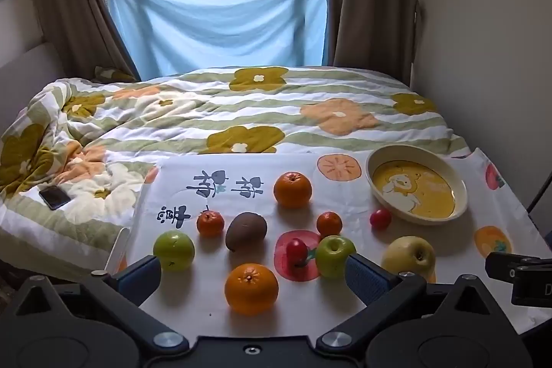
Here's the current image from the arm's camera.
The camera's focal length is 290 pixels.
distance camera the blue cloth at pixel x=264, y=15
The blue cloth at pixel x=264, y=15 sits about 144.8 cm away.
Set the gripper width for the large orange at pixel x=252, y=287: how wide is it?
About 6.0 cm.
